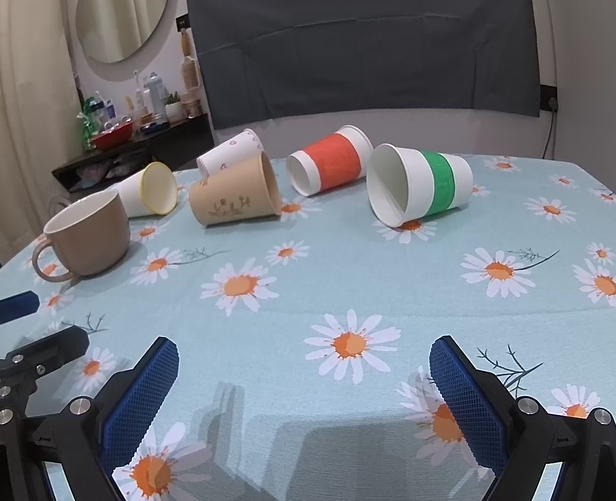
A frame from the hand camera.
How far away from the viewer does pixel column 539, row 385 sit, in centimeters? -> 12.3 centimeters
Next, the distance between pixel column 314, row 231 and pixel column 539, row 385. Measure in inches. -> 9.0 inches
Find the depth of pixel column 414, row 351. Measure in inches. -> 6.5 inches
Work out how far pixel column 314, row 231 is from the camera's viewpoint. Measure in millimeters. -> 296 millimeters
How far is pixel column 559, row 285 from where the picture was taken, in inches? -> 7.1 inches
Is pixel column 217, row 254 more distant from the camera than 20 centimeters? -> Yes
